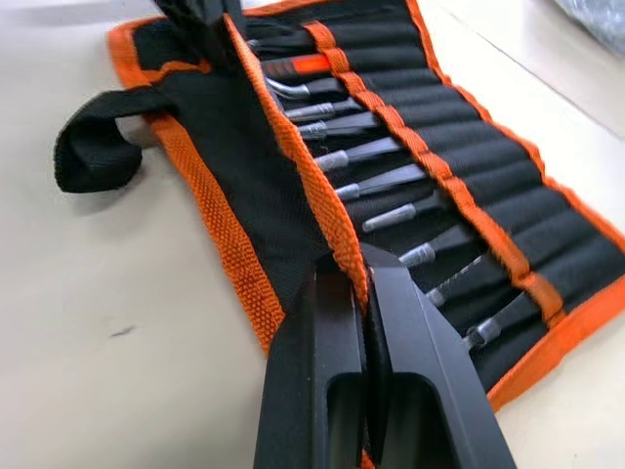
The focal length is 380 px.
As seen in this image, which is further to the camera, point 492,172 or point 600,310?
point 492,172

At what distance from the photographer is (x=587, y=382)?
121 millimetres

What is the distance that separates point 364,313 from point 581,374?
3.89 inches

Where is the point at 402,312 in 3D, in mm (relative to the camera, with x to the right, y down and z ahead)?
(15, 14, 67)

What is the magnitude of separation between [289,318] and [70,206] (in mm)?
90

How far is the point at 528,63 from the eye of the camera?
0.252m

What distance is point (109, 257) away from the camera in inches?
4.40

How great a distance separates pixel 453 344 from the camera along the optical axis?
0.064m

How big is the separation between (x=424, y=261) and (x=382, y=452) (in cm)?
8.0

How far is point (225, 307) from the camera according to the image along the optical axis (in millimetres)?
109

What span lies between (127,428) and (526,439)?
0.106 m

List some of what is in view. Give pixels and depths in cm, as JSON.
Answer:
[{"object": "black strap", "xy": [93, 147], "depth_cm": 11.9}]

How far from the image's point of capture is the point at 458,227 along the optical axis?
14.8 cm

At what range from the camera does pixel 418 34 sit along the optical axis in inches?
8.55

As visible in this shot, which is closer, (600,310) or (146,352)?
(146,352)

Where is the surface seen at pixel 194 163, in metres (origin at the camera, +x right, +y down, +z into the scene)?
(-0.043, -0.025, 0.137)

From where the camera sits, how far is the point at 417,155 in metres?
0.163
